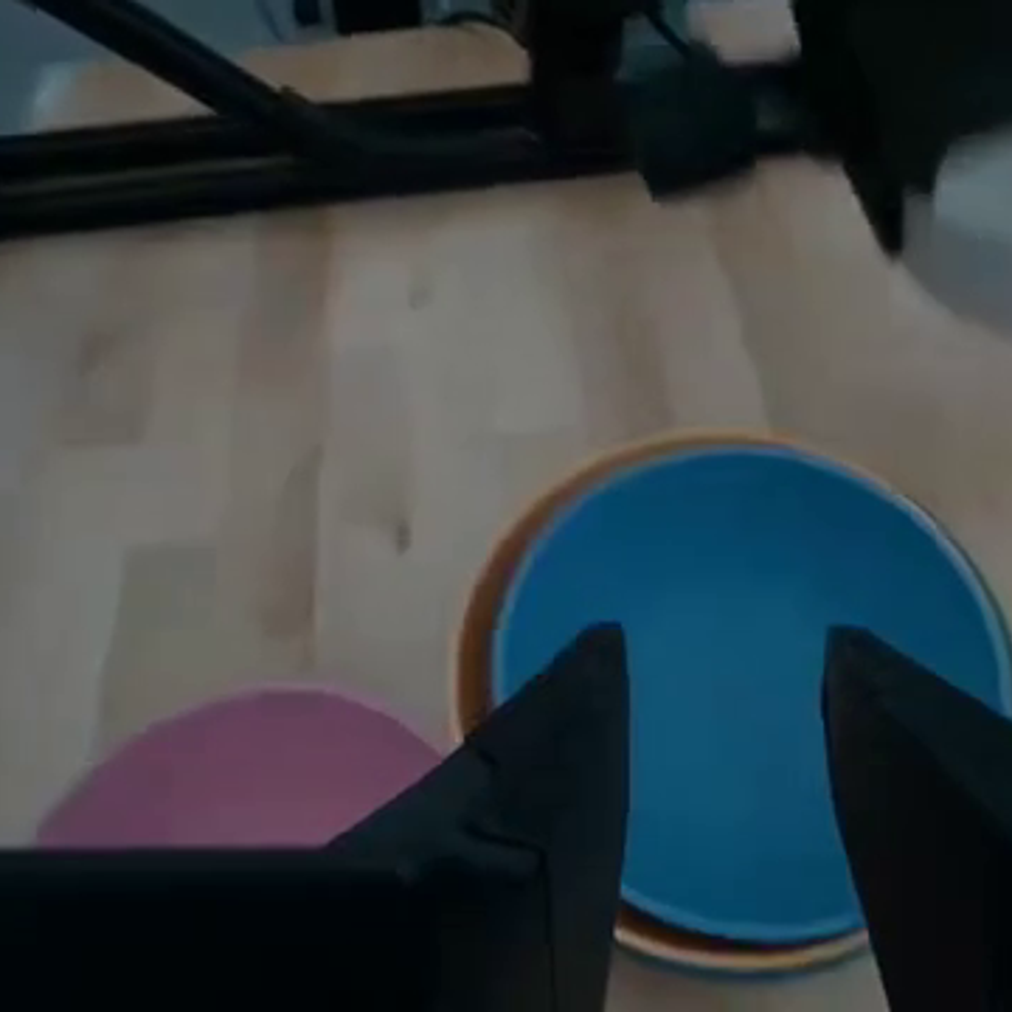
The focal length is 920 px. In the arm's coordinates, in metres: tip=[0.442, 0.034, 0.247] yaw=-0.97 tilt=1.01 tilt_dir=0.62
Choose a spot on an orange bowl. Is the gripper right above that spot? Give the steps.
Orange bowl: at (650, 937)
Going straight down, the gripper lands at: (682, 951)
Offset right in the picture ≈ -0.009 m
Offset up in the picture ≈ 0.003 m
Picture right, in the arm's axes = (cos(yaw), sin(yaw)) = (cos(-0.97), sin(-0.97)) = (0.565, -0.825)
Picture up, in the arm's axes = (-sin(yaw), cos(yaw)) = (0.825, 0.565)
Move = offset right * picture right + offset up * picture up = -0.009 * (0.565, -0.825) + 0.003 * (0.825, 0.565) = (-0.003, 0.009) m
New position = tip + move = (0.442, 0.034) + (-0.003, 0.009) = (0.439, 0.043) m
Length of the move = sqrt((-0.003)^2 + 0.009^2) = 0.009 m
Lined up (within 0.02 m)? 0.009 < 0.02, so yes
